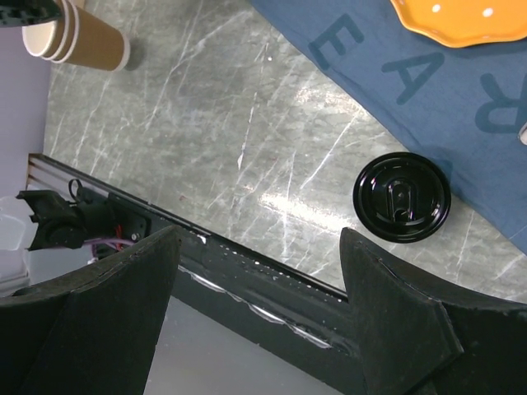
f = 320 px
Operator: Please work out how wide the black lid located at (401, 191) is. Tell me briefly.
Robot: The breadth of the black lid located at (401, 191) is about 0.090 m.
